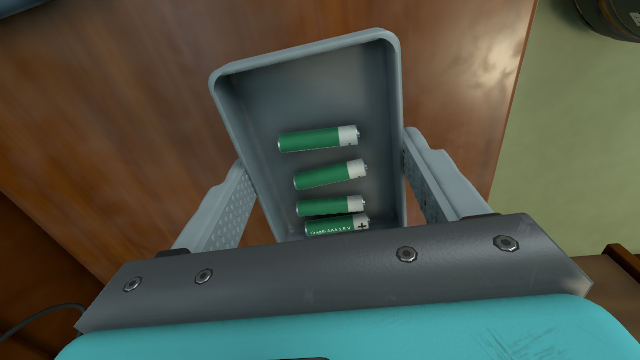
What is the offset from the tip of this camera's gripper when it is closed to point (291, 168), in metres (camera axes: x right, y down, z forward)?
(-0.021, 0.006, 0.007)

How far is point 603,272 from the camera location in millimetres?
422

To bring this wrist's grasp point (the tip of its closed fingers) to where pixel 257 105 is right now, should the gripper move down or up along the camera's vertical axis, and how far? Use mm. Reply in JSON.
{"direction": "up", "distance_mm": 27}

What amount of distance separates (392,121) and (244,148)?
0.079m

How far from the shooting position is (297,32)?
0.628 ft

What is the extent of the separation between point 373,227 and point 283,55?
4.73 inches

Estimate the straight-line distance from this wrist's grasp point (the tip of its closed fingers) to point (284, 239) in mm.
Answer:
67

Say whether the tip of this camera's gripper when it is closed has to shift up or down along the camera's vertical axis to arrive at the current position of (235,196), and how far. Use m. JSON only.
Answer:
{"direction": "down", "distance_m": 0.022}

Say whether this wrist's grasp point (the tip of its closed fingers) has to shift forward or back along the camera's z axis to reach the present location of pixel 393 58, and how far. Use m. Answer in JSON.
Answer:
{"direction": "back", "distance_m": 0.046}

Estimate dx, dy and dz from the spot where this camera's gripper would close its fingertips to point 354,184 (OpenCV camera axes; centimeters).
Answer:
(1.9, 1.7, 1.3)

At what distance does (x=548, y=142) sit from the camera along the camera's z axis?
0.984 m

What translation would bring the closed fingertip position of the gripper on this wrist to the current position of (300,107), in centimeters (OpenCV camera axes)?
(-1.3, -2.5, -1.5)

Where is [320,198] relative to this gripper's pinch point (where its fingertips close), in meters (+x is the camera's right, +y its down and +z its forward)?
(-0.003, 0.026, 0.020)

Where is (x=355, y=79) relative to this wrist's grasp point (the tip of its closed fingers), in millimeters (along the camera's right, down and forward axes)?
(15, -37, -24)

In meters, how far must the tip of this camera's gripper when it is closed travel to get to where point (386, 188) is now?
0.047

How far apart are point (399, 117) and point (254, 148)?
82 millimetres

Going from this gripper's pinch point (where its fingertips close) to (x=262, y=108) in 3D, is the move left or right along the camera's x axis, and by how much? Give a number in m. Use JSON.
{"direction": "left", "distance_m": 0.034}

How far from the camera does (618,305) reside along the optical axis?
38.0 cm

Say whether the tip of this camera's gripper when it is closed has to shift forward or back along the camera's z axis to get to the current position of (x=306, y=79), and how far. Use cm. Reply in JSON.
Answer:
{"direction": "back", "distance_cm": 2.3}

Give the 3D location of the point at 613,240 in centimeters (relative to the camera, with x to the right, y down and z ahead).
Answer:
(146.1, 30.1, 126.9)
